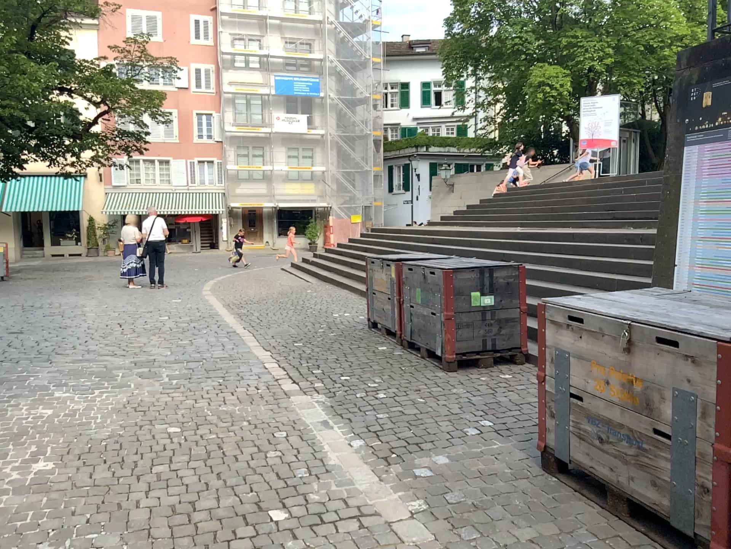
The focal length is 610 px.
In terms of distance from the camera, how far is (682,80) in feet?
11.8

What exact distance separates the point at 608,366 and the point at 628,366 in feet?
0.42

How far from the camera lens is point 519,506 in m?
3.06

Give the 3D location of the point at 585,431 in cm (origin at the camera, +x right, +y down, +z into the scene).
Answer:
(111, 77, 298)

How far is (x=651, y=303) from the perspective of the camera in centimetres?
297

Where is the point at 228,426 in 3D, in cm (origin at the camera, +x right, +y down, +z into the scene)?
(-94, 109, 438)

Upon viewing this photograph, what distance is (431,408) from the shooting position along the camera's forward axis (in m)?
4.64

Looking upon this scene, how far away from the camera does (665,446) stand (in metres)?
2.52

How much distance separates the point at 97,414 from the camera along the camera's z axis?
461 centimetres

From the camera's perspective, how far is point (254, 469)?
142 inches

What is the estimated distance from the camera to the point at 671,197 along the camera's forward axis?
12.3 feet

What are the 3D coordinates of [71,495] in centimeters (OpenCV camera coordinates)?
(-153, 116, 323)

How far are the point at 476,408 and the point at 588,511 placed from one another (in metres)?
1.62

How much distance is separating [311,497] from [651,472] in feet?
5.45

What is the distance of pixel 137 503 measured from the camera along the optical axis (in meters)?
3.13
